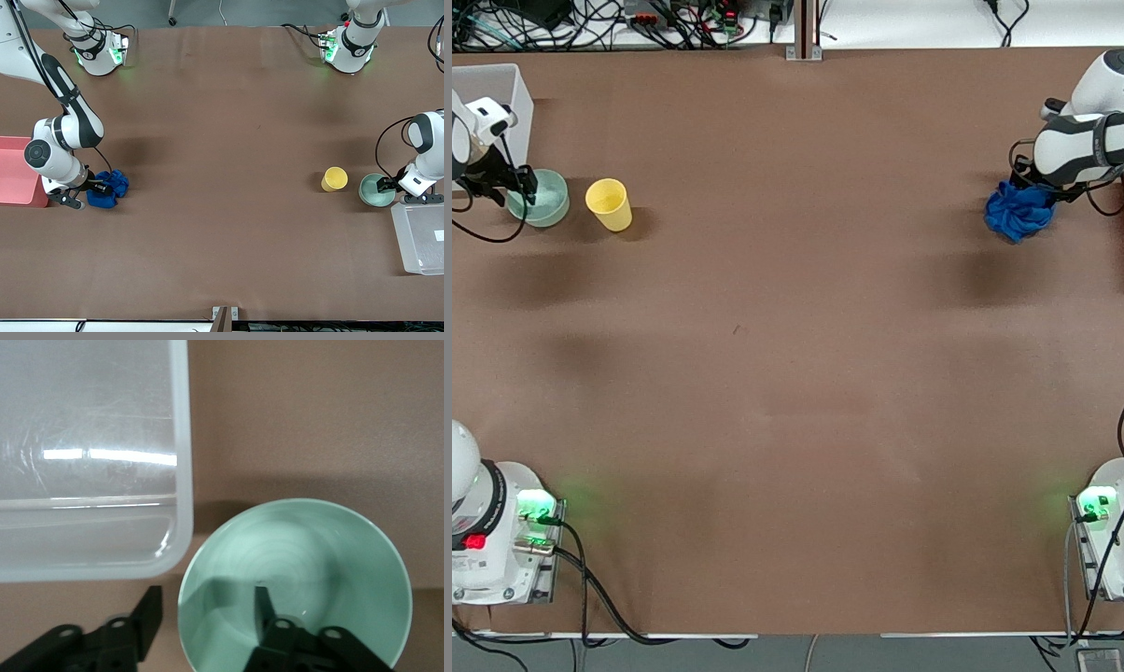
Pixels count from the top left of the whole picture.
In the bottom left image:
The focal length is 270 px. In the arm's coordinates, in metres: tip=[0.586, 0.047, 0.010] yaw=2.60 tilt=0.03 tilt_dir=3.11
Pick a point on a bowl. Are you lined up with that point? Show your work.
Bowl: pixel (312, 547)
Where the gripper would land: (207, 609)
Offset right in the picture ~ 0.069 m
Offset up in the picture ~ 0.035 m
Picture right, in the arm's axes = (cos(yaw), sin(yaw)) = (cos(2.60), sin(2.60)) = (-0.857, 0.516)
Picture up, in the arm's axes = (-sin(yaw), cos(yaw)) = (-0.516, -0.857)
Move = offset right * picture right + offset up * picture up = 0.069 * (-0.857, 0.516) + 0.035 * (-0.516, -0.857) = (-0.077, 0.006) m
Goal = tip + move = (0.586, 0.047) + (-0.077, 0.006) = (0.509, 0.053) m
Distance to move = sqrt((-0.077)**2 + 0.006**2) = 0.077 m
Lined up (within 0.02 m)? 0.077 >= 0.02, so no
